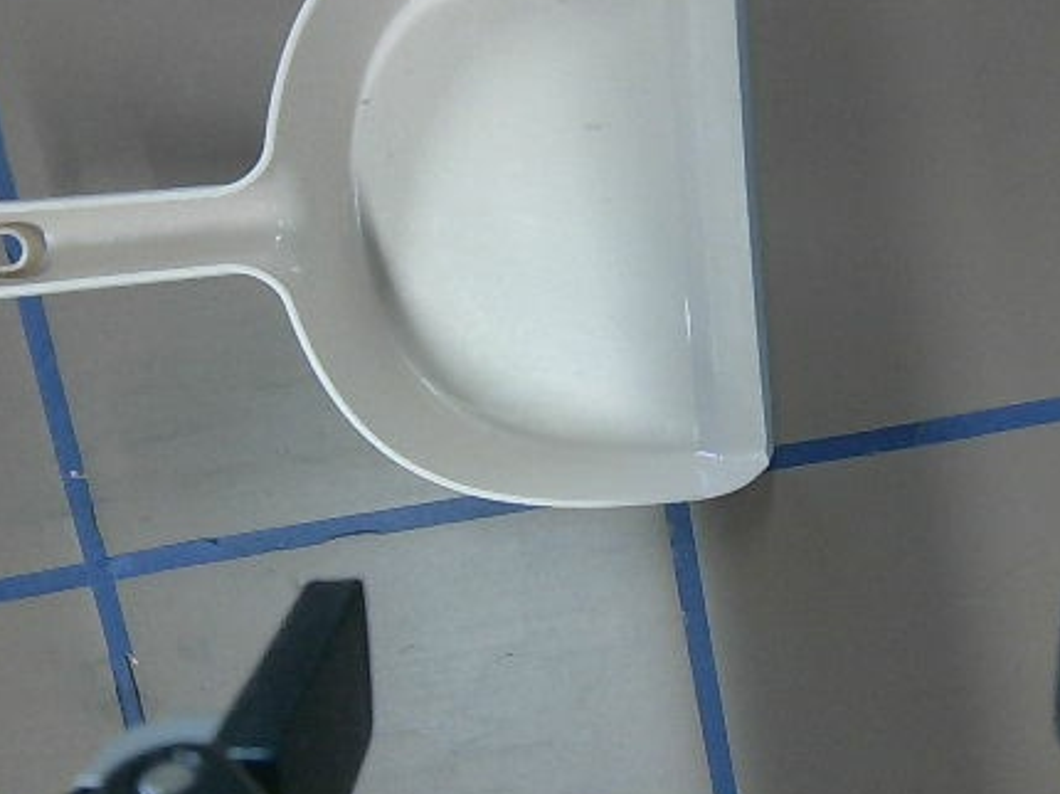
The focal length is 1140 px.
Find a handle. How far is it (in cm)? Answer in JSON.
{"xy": [87, 242], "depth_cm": 40.9}
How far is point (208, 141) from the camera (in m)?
0.445
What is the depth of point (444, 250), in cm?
45.4
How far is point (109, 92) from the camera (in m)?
0.444
